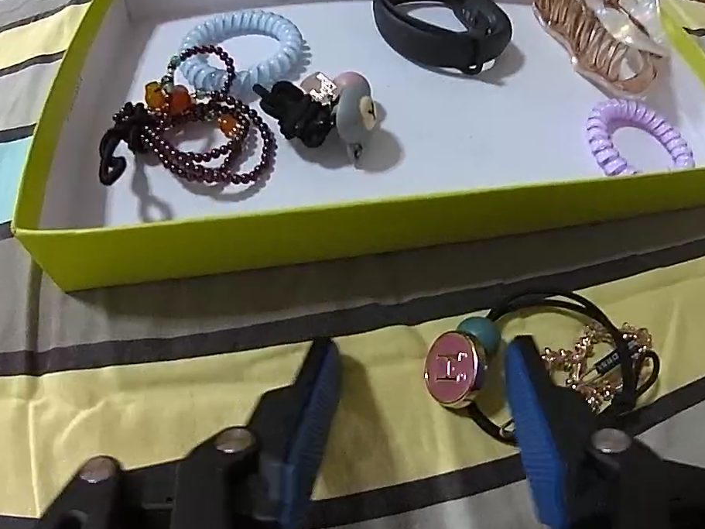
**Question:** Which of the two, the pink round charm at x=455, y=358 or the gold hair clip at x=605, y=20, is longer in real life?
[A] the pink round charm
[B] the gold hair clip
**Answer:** B

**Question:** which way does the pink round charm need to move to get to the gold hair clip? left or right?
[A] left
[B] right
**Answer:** B

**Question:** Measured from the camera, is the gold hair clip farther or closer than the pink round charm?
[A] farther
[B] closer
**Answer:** A

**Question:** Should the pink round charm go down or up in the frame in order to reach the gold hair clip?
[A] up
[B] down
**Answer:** A

